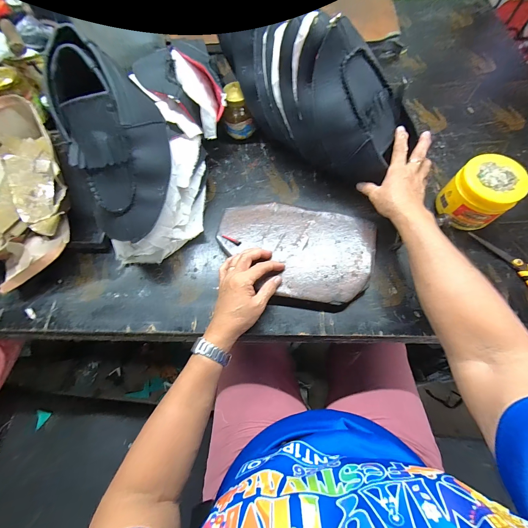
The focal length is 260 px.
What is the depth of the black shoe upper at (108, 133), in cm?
37.4
